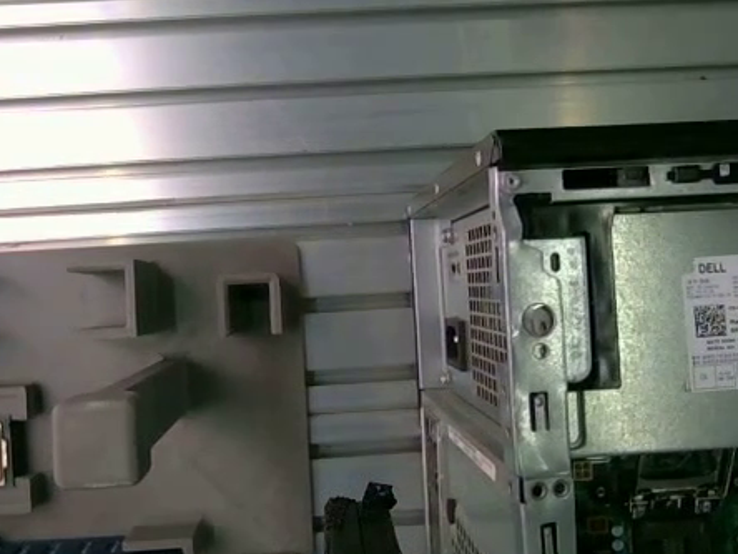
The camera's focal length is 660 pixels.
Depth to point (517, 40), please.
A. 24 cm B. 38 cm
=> B
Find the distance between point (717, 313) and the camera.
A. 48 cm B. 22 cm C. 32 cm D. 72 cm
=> B
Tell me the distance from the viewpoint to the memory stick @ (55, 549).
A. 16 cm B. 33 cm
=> B
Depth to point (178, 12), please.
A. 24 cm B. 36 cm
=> B
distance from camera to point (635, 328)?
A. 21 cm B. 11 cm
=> A
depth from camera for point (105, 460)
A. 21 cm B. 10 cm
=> A
